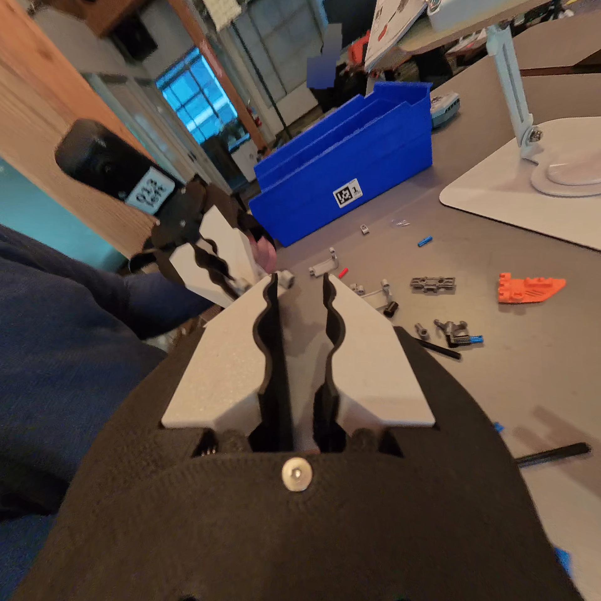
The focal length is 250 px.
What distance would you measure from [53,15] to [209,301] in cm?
493.5

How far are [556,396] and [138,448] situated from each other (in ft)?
0.708

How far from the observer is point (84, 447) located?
7.37 inches

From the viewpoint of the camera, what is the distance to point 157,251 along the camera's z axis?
0.237 m

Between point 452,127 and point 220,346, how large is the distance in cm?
54.2

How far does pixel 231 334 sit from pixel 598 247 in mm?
275

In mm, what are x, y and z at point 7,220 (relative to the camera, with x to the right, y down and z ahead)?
(-2821, -774, 2429)

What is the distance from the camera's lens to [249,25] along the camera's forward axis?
195.57 inches

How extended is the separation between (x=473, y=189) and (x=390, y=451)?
1.130 ft

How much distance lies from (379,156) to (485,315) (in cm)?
27.1

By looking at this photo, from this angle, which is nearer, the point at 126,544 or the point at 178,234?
the point at 126,544

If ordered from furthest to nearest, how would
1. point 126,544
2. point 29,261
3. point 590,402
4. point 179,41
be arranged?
point 179,41 > point 29,261 > point 590,402 > point 126,544

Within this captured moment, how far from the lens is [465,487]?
51 mm

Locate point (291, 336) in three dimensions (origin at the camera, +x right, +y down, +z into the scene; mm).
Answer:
(-11, 43, 300)

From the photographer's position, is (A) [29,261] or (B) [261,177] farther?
(B) [261,177]

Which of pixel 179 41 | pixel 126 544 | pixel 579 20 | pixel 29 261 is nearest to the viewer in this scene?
pixel 126 544

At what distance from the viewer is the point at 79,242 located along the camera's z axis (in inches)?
99.07

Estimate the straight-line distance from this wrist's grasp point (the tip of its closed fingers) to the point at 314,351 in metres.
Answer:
0.135

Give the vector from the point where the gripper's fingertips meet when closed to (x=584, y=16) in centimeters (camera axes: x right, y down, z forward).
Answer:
(50.0, -48.6, 29.1)

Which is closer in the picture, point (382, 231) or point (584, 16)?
point (382, 231)

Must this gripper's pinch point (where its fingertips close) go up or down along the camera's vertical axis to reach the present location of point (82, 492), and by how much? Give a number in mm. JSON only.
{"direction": "down", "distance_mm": 53}

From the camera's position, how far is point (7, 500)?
15.1 centimetres

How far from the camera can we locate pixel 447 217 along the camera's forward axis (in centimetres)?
29.7

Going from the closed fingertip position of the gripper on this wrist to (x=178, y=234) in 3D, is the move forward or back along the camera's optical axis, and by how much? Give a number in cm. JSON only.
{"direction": "forward", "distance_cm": 6.9}

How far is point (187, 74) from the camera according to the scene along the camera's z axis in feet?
15.636

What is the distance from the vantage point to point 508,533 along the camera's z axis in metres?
0.045

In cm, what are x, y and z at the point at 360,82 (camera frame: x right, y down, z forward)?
(96.0, -348.6, 403.7)
